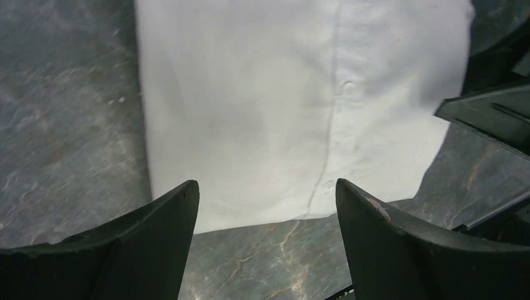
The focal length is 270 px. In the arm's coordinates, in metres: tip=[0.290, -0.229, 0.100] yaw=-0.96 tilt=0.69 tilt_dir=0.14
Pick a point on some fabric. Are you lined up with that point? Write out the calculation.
Fabric: at (297, 87)
Spot straight below the gripper: (241, 158)
Gap right in the picture: about 0.042 m
Gap up in the picture: about 0.049 m
Picture right, in the arm's axes = (cos(yaw), sin(yaw)) = (cos(-0.96), sin(-0.96)) = (0.574, -0.819)
Picture up, in the arm's axes = (-sin(yaw), cos(yaw)) = (0.819, 0.574)
Move = gap right * picture right + gap up * picture up = 0.042 * (0.574, -0.819) + 0.049 * (0.819, 0.574) = (0.064, -0.006) m
New position = tip + move = (0.290, -0.229) + (0.064, -0.006) = (0.354, -0.235) m
Distance to move = sqrt(0.064^2 + (-0.006)^2) = 0.064 m
Lined up (within 0.02 m)? 0.064 >= 0.02, so no
